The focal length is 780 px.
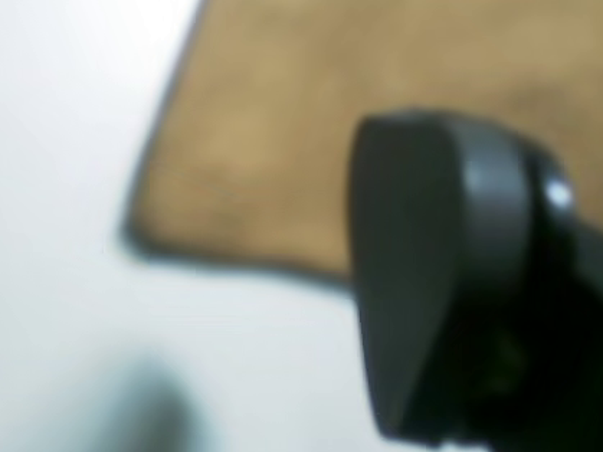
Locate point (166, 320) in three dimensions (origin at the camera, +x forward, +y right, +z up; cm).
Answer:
(15.3, -2.7, -1.9)

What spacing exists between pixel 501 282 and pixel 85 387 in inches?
3.59

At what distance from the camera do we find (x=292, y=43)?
0.172 meters

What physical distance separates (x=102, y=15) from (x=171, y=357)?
0.071 m

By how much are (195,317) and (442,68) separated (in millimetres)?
81

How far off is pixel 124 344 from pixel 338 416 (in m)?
0.047

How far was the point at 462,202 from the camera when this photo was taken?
81 mm

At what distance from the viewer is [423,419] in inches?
3.54

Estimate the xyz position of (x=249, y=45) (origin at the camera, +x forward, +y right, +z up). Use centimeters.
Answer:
(16.8, -1.2, 3.9)

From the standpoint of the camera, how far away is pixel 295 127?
16.9 centimetres

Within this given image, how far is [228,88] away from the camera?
16.5 cm

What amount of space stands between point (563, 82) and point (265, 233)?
0.084 m

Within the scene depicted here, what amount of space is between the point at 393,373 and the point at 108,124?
8.7 centimetres

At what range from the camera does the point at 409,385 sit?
0.289ft

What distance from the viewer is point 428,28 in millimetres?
185

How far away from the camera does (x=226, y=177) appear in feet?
0.529

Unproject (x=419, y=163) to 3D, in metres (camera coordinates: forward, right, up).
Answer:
(0.091, 0.013, 0.007)

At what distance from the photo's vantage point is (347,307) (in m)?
0.167
